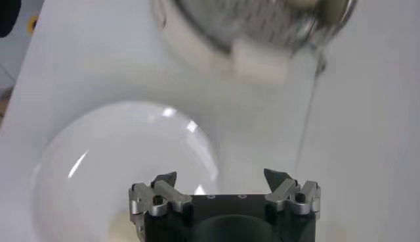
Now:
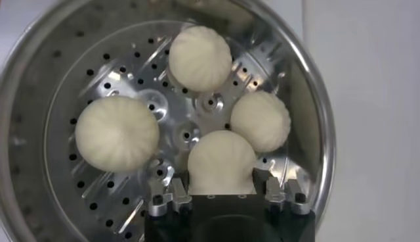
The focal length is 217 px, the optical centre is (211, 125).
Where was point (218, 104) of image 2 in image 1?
out of view
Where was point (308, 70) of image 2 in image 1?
out of view
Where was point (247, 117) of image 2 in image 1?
out of view
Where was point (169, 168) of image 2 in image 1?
out of view
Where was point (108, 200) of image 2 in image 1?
out of view
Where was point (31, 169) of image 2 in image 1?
out of view
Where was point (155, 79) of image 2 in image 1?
out of view
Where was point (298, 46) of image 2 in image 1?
out of view
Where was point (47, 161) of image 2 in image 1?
out of view
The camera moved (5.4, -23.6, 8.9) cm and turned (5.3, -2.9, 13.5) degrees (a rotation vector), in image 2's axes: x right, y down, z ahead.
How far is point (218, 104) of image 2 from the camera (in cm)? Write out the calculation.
Same point in image 1: out of view, so can't triangulate
Estimated depth ≈ 27.5 cm
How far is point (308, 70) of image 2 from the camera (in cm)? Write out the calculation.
Same point in image 1: out of view, so can't triangulate
Estimated depth ≈ 24.7 cm
